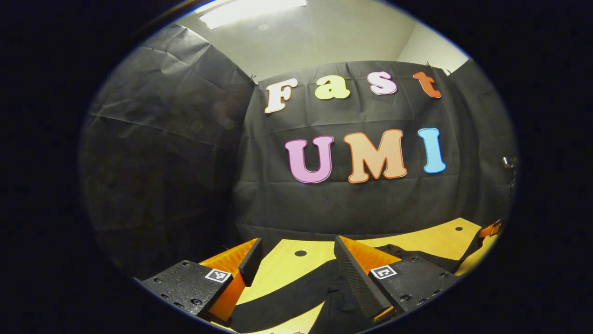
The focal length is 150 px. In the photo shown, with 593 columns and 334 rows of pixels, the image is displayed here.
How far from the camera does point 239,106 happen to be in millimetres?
935

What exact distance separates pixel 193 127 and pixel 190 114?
0.075m

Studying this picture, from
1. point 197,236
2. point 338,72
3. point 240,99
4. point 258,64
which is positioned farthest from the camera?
point 258,64

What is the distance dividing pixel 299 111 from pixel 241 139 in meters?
0.486

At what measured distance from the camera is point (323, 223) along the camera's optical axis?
0.784 m

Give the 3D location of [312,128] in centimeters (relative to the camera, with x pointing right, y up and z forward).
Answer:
(10.0, 28.0, 85.7)

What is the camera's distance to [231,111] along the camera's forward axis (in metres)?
0.846

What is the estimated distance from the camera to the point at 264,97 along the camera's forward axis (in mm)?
1054

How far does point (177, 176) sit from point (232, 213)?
1.891ft

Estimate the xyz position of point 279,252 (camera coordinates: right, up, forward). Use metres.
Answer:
(-0.073, -0.409, 0.539)

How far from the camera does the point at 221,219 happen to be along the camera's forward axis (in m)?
0.791

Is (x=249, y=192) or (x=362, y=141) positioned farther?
(x=249, y=192)

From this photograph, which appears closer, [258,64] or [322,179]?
[322,179]

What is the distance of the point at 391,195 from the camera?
65.6cm

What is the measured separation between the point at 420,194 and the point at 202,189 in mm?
1185

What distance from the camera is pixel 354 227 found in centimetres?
72.3

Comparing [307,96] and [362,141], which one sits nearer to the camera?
[362,141]

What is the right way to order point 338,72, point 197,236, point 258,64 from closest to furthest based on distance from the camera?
1. point 197,236
2. point 338,72
3. point 258,64

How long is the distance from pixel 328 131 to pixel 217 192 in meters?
0.765

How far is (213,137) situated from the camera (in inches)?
27.94

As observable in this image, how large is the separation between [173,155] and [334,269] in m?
0.773

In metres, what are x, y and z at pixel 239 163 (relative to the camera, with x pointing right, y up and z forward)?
(-0.407, 0.049, 1.010)

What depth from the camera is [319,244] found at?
23.79 inches
